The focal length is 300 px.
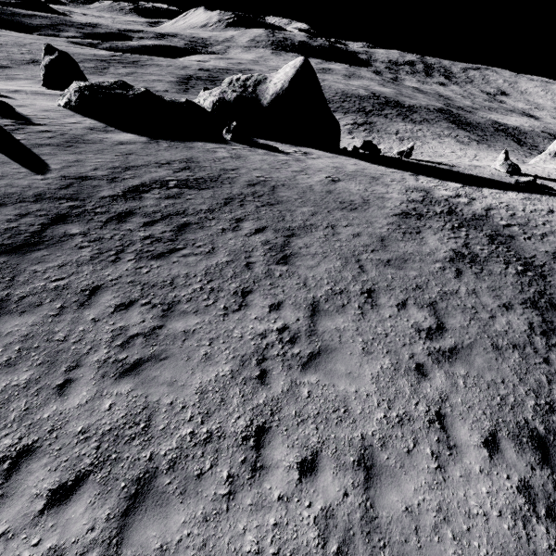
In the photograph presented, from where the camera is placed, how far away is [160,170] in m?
14.3

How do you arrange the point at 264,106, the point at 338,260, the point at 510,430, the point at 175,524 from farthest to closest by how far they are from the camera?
the point at 264,106 > the point at 338,260 > the point at 510,430 > the point at 175,524

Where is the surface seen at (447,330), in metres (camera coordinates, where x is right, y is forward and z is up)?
(5.09, 9.08, -1.57)

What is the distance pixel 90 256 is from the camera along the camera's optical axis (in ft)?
29.5

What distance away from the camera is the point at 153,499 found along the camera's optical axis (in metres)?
4.87

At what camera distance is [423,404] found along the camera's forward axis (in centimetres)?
702

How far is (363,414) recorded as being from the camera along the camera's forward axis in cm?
659

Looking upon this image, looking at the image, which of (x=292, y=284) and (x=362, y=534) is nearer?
(x=362, y=534)

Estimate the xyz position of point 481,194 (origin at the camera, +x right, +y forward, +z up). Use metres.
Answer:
(13.78, 20.33, 5.70)

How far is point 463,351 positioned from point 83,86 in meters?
26.3

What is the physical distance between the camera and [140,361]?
6.69m

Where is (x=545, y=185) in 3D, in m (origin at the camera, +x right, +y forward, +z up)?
(21.87, 24.66, 7.57)

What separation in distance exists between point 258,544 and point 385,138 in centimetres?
5761

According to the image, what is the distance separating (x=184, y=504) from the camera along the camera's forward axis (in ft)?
16.1

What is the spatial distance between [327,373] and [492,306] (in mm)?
7011

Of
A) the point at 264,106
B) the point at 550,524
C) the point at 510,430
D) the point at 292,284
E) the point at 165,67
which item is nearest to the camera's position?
the point at 550,524

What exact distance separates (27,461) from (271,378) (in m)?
4.60

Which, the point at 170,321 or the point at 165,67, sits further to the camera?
the point at 165,67

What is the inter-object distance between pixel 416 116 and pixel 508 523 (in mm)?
79858

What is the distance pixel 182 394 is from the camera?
20.6ft

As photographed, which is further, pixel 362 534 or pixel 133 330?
pixel 133 330

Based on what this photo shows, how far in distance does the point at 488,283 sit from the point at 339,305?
651cm

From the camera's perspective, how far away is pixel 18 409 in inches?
219
